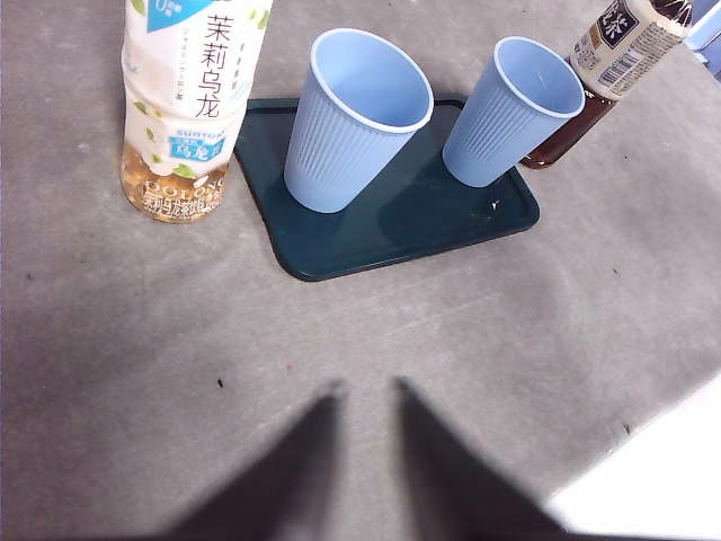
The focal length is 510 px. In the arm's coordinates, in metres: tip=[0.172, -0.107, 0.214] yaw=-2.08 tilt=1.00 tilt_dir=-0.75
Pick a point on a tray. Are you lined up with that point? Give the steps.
Tray: pixel (417, 213)
Where the gripper would land if lowered straight down: (244, 521)
Offset right in the picture ≈ 0.111 m
Offset up in the picture ≈ 0.237 m
Picture right, in the arm's axes = (cos(yaw), sin(yaw)) = (cos(-2.08), sin(-2.08)) = (-0.487, -0.873)
Picture up, in the arm's axes = (-sin(yaw), cos(yaw)) = (0.873, -0.487)
Move = offset right · picture right + offset up · picture up = 0.111 · (-0.487, -0.873) + 0.237 · (0.873, -0.487) = (0.153, -0.212) m
Goal = tip + move = (0.172, -0.107) + (0.153, -0.212) = (0.325, -0.319) m
Length of the move = √(0.153² + (-0.212)²) = 0.261 m
Lined up (within 0.02 m)? 0.261 ≥ 0.02, so no
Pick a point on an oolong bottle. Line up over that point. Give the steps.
Oolong bottle: pixel (186, 103)
Where the gripper would land if lowered straight down: (244, 521)
Offset right in the picture ≈ -0.069 m
Offset up in the picture ≈ 0.163 m
Picture right, in the arm's axes = (cos(yaw), sin(yaw)) = (cos(-2.08), sin(-2.08)) = (-0.487, -0.873)
Picture up, in the arm's axes = (-sin(yaw), cos(yaw)) = (0.873, -0.487)
Move = offset right · picture right + offset up · picture up = -0.069 · (-0.487, -0.873) + 0.163 · (0.873, -0.487) = (0.176, -0.019) m
Goal = tip + move = (0.172, -0.107) + (0.176, -0.019) = (0.348, -0.126) m
Length of the move = √(0.176² + (-0.019)²) = 0.177 m
Lined up already (within 0.02 m)? 0.177 ≥ 0.02, so no
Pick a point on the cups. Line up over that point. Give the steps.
Cups: pixel (356, 118)
Where the gripper would land if lowered straight down: (244, 521)
Offset right in the picture ≈ 0.019 m
Offset up in the picture ≈ 0.193 m
Picture right, in the arm's axes = (cos(yaw), sin(yaw)) = (cos(-2.08), sin(-2.08)) = (-0.487, -0.873)
Picture up, in the arm's axes = (-sin(yaw), cos(yaw)) = (0.873, -0.487)
Move = offset right · picture right + offset up · picture up = 0.019 · (-0.487, -0.873) + 0.193 · (0.873, -0.487) = (0.159, -0.111) m
Goal = tip + move = (0.172, -0.107) + (0.159, -0.111) = (0.331, -0.218) m
Length of the move = √(0.159² + (-0.111)²) = 0.194 m
Lined up already (within 0.02 m)? 0.194 ≥ 0.02, so no
